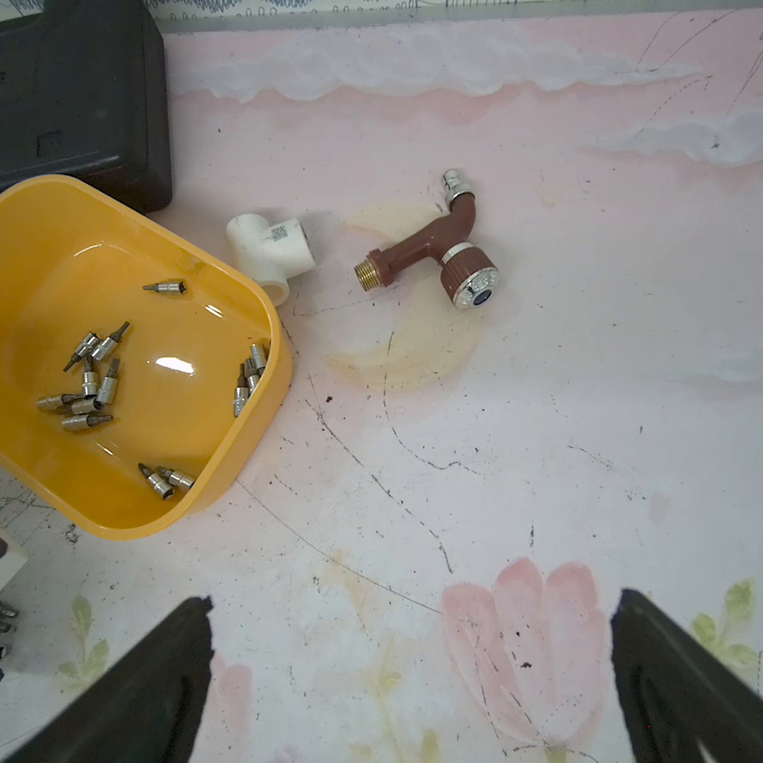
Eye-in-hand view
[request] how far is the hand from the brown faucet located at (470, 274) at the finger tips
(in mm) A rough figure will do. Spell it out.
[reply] two hundred thirty-four millimetres
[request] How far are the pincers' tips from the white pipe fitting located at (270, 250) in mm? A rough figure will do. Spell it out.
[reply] two hundred seventy-two millimetres
